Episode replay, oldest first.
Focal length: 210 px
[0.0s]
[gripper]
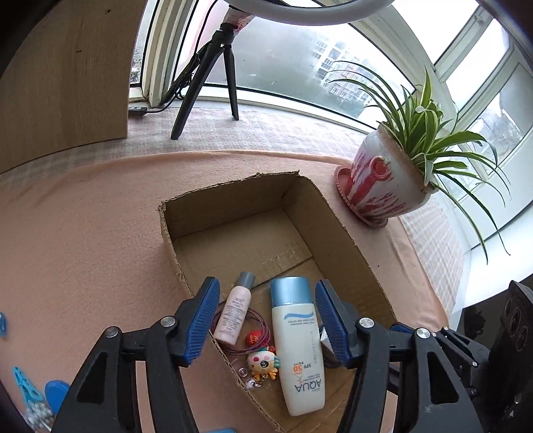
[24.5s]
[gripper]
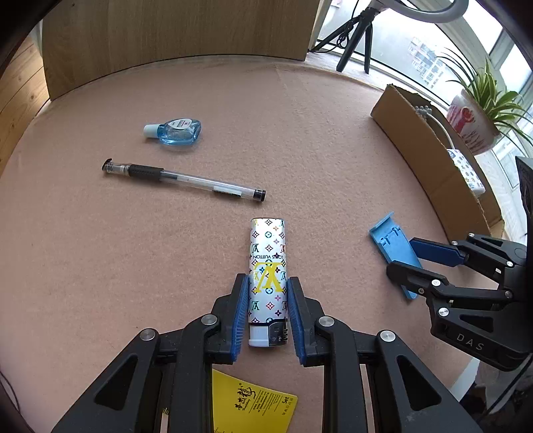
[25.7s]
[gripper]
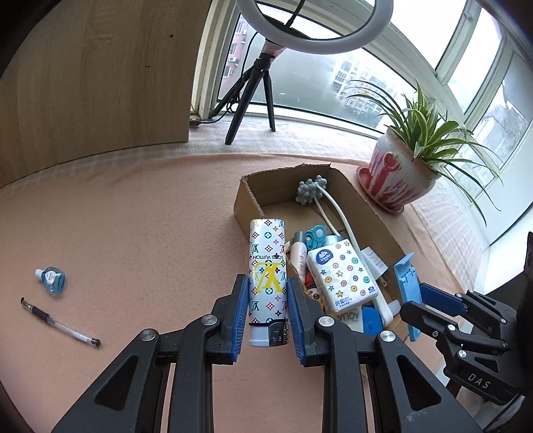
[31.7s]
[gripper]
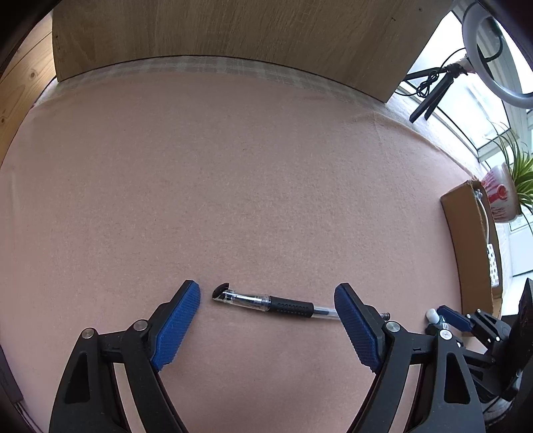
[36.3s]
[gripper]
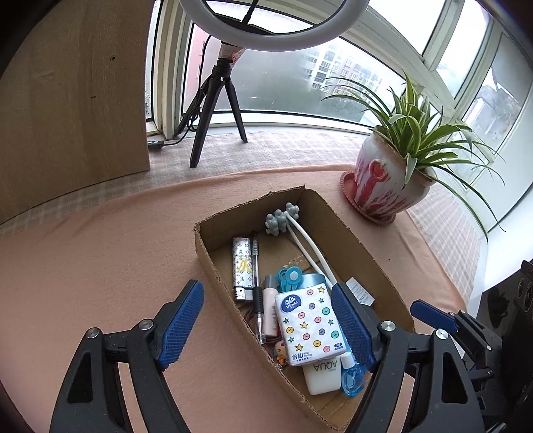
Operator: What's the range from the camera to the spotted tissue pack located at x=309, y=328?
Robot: 6.6 inches
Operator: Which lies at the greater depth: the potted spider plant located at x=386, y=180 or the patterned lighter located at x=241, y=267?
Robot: the potted spider plant
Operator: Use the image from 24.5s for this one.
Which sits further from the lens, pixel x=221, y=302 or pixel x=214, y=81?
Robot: pixel x=214, y=81
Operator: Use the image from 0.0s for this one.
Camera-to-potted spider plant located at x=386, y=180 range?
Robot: 10.2 inches
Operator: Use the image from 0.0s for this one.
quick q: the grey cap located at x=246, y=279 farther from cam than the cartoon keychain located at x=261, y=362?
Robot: yes
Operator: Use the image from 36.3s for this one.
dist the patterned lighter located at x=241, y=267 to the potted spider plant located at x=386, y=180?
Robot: 10.2 inches
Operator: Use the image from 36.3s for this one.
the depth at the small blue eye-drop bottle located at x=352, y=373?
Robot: 6.6 inches
